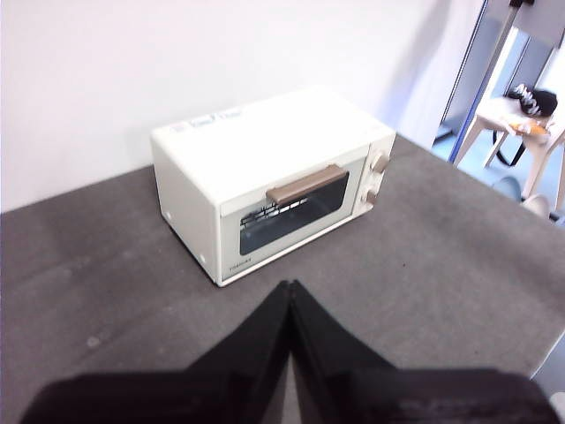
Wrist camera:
**Question:** Tool tip moves 200 millimeters along its heading. Still short of the beige handle afterwards?
**Answer:** yes

**Question:** Left or right of the claw is the beige handle?
**Answer:** Looks like left.

